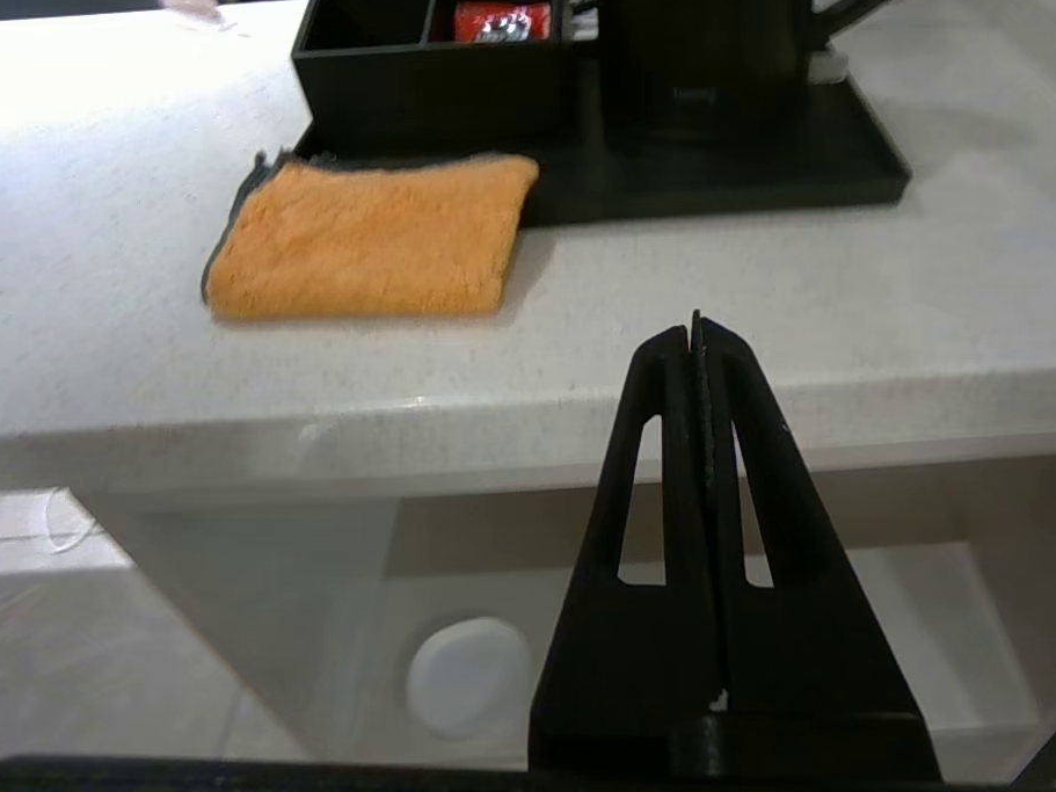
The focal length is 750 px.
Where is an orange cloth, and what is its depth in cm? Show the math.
Location: (373, 235)
Edges: (222, 236), (516, 239)
Apparent size = √((516 − 222)² + (239 − 236)²) = 294 px
Real size ≈ 14.9 cm
Distance from the camera = focal length × real size / apparent size = 750 × 14.9 / 294 = 38.0 cm
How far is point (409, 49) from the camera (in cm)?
44.2
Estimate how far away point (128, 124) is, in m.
0.542
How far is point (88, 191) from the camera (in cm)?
46.8
